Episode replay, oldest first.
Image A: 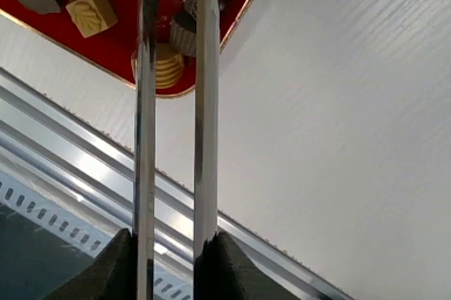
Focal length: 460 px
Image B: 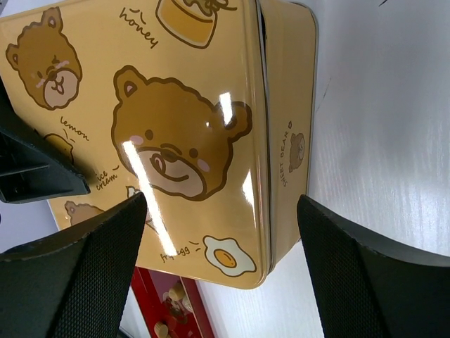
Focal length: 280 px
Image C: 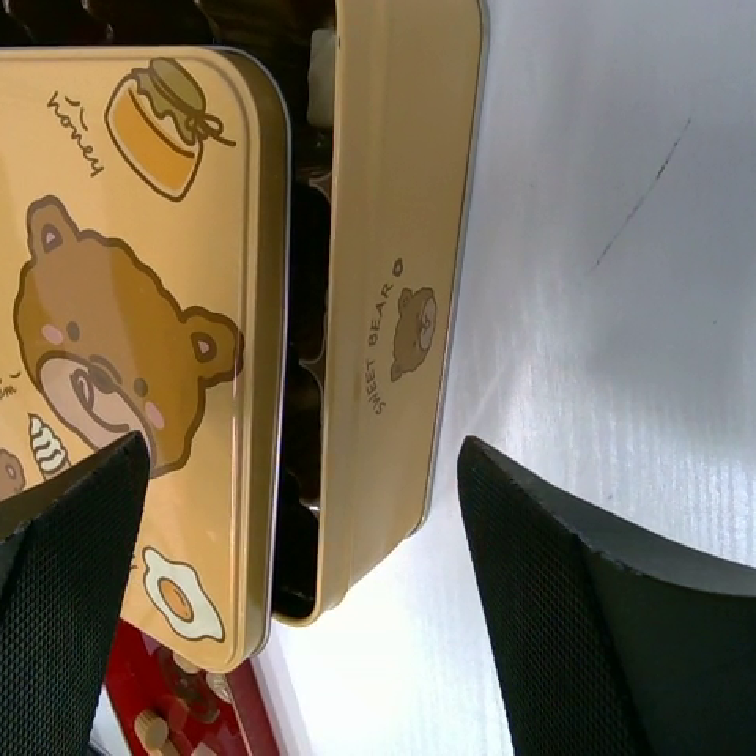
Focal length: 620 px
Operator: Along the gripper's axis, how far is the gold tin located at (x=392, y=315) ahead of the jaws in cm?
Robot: 2.8
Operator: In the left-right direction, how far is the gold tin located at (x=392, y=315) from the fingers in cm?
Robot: 2.3 to the right
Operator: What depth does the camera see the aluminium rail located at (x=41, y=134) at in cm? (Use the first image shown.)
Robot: 34.5
